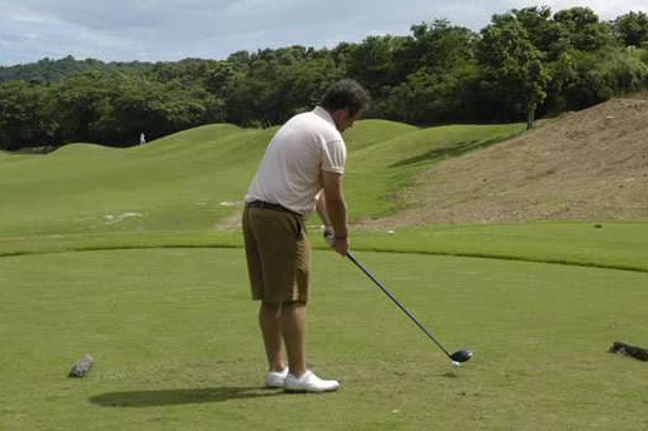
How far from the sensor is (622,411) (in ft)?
13.5

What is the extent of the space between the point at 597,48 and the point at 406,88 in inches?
703

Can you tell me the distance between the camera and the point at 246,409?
4191mm

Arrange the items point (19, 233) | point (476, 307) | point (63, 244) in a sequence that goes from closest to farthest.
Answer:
point (476, 307) < point (63, 244) < point (19, 233)

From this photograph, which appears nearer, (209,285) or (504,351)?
(504,351)

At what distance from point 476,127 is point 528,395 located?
139 feet

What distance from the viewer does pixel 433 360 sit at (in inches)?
218

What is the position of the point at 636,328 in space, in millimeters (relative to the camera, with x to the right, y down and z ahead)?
(2804, 1020, 6492)

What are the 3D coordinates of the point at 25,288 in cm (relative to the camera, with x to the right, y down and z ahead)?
(-353, 87, 849)

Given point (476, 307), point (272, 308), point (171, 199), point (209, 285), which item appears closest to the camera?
point (272, 308)

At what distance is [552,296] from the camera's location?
797 cm

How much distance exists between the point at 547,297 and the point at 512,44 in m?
31.5

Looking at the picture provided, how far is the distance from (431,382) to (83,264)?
7302 mm

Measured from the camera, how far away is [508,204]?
2314 cm

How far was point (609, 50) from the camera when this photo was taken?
43.4m

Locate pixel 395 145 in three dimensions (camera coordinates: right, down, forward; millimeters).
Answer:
(4469, -4348, 45333)

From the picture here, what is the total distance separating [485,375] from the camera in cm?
499

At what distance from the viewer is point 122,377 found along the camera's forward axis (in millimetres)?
5035

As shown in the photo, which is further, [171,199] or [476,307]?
[171,199]

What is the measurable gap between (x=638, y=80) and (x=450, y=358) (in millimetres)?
38512

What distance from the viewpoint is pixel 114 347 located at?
5866 mm

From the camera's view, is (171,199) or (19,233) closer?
(19,233)

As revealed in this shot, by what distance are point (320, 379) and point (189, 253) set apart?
7.63 metres
